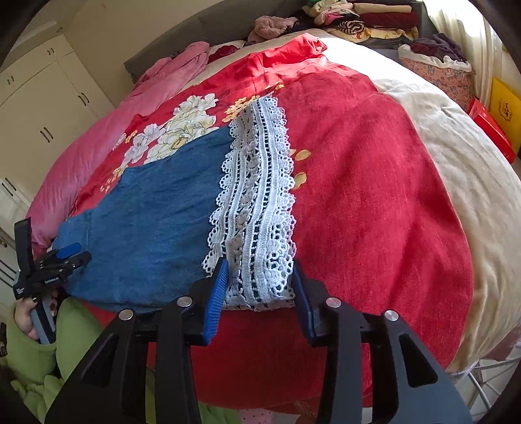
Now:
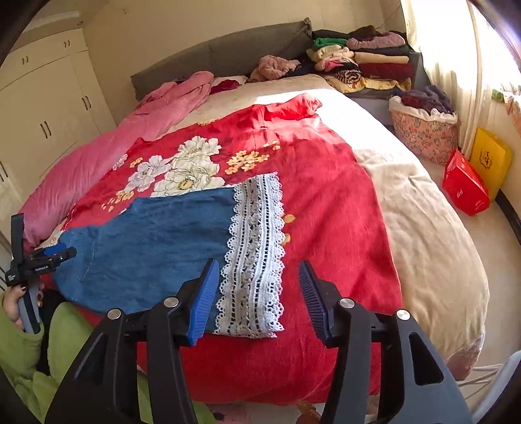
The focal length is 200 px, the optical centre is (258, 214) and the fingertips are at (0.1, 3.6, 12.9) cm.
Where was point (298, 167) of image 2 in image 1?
[307, 98]
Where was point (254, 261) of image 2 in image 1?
[253, 197]
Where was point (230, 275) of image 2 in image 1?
[221, 220]
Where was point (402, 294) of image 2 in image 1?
[470, 252]
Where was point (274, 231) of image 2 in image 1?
[277, 157]
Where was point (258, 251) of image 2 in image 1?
[257, 185]
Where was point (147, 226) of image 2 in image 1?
[136, 195]
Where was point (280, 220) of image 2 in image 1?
[284, 143]
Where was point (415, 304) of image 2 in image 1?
[484, 266]
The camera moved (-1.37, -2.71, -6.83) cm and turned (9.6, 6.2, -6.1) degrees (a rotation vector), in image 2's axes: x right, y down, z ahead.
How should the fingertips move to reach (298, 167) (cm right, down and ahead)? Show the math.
In image 1: (307, 98)
Lens distortion: too large to triangulate
Depth by eye ≈ 31.2 cm
Right of the camera ≈ 6.4 cm
Down from the camera ≈ -7.5 cm
Offset = (right, down, depth) - fingertips = (6.4, -7.5, 31.2) - (0.1, 3.6, 12.9) = (6.3, -11.1, 18.3) cm
Is that point where the fingertips would close? no
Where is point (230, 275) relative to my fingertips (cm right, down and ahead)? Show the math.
In image 1: (221, 220)
Lens distortion: small
Corrected for the turn = (221, 220) rotated by (-9.6, -6.2, 6.1) degrees = (195, 249)
Disparity in x = 195 - 230 = -35 px
Pixels from centre = 195 - 258 = -63 px
Depth = (focal length · move right - pixels from centre · move ahead) / disparity = (200 · (-1.37) - (-63) · (-6.83)) / (-35) = (-274 - 430.29) / (-35) = -704.29 / (-35) = 20.1 cm
Right of the camera ≈ -3.0 cm
Down from the camera ≈ 6.4 cm
Offset = (right, down, depth) - fingertips = (-3.0, 6.4, 20.1) - (0.1, 3.6, 12.9) = (-3.1, 2.8, 7.2) cm
Is that point where the fingertips would close? no
